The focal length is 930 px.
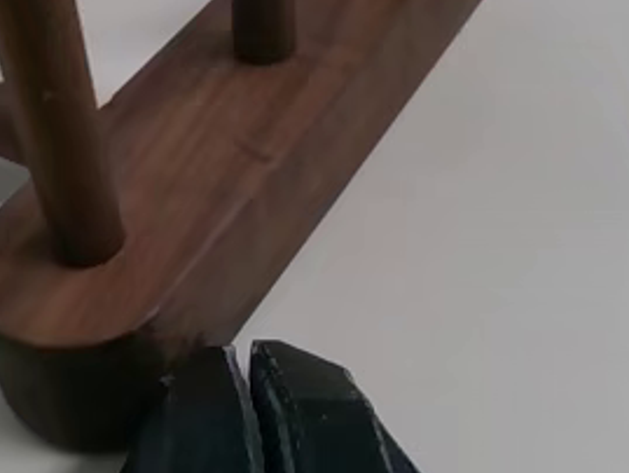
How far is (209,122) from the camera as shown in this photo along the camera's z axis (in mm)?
109

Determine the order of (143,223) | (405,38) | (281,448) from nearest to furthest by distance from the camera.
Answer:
(281,448), (143,223), (405,38)

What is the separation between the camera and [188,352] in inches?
3.86

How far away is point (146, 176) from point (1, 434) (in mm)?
33

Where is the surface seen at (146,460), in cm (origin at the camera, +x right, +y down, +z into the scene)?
(-1.3, 1.8, 7.3)

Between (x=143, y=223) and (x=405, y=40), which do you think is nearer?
(x=143, y=223)

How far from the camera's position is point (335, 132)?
0.118 meters

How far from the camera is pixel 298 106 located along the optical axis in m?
0.113

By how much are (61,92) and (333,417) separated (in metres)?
0.038

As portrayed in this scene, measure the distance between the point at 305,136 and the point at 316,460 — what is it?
0.048 m

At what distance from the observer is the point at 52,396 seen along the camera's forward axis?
91mm

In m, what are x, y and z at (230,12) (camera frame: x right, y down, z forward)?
(-0.011, -0.030, 0.125)

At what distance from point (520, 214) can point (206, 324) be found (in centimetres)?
4.7

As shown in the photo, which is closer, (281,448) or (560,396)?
(281,448)

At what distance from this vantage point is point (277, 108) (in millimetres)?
112

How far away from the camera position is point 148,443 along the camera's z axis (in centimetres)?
7.6

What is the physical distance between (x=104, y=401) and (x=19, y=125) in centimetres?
2.9

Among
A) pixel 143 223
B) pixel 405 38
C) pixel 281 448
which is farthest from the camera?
pixel 405 38

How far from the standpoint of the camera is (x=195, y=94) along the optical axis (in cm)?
11.3

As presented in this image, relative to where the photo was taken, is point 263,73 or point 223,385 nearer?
point 223,385

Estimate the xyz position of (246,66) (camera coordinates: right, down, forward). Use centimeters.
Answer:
(-0.9, -2.1, 11.7)

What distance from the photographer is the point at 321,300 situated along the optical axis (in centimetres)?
11.4
